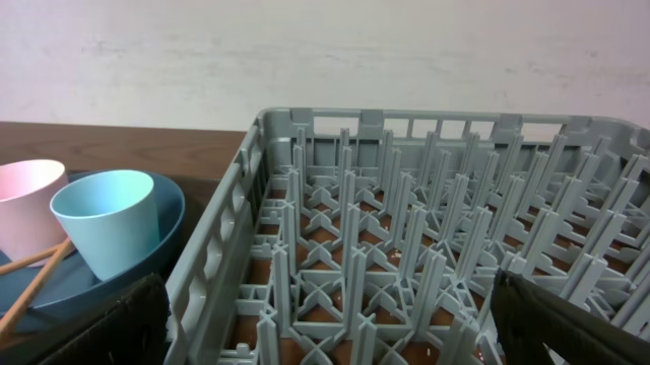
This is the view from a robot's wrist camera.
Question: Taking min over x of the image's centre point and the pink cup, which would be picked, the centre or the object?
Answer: the object

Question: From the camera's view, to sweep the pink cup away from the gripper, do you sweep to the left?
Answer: yes

